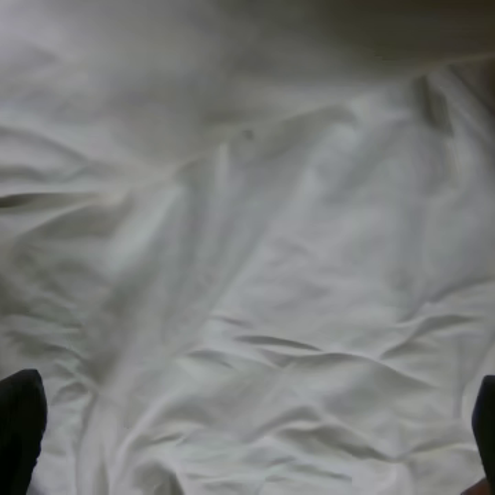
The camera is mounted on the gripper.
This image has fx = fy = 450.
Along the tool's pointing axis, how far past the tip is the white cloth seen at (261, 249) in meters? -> 0.077 m
